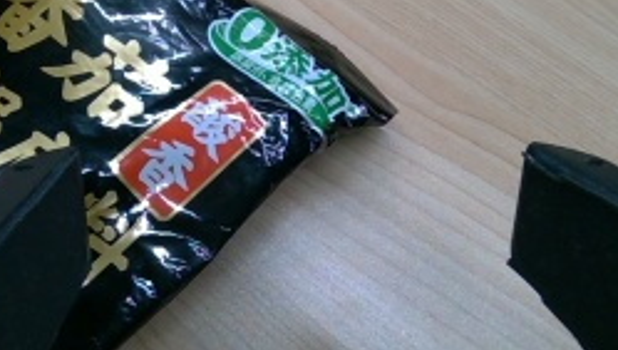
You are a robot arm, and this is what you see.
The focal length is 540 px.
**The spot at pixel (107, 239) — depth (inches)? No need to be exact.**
4 in.

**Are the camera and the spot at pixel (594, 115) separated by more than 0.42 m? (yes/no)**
No.

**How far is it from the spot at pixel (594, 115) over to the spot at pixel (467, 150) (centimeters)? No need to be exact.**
6 cm.

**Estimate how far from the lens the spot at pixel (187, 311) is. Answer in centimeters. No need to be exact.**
13 cm.

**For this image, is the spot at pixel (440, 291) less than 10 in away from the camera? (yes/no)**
Yes.

